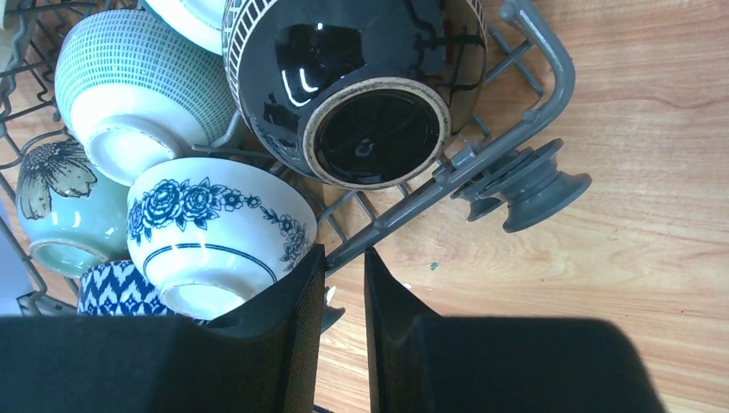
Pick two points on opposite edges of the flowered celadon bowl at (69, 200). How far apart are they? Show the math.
Actual size ≈ 9.0 cm
Edge pixels: (53, 143), (93, 265)
Size in the image = sqrt((93 - 53)^2 + (265 - 143)^2) = 128 px
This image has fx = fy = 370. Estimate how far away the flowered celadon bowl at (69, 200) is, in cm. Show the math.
Distance from the camera = focal length * actual size / size in the image = 370 * 9.0 / 128 = 26.0 cm
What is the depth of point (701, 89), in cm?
14.9
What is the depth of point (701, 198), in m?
0.159
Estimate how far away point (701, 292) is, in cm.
16.8
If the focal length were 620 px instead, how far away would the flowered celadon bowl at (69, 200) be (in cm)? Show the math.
Distance from the camera = focal length * actual size / size in the image = 620 * 9.0 / 128 = 43.6 cm
